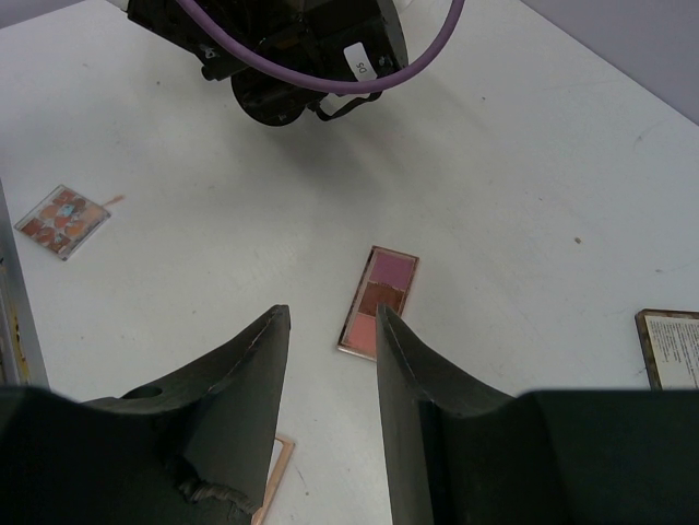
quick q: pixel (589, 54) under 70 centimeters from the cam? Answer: yep
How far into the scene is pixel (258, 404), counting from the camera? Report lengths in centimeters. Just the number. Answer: 10.1
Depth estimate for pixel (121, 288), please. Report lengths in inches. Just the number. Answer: 16.0
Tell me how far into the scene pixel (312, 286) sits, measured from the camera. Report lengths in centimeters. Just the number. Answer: 39.8
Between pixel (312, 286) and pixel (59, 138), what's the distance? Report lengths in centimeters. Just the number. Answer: 37.5
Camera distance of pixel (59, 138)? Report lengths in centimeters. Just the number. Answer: 50.8
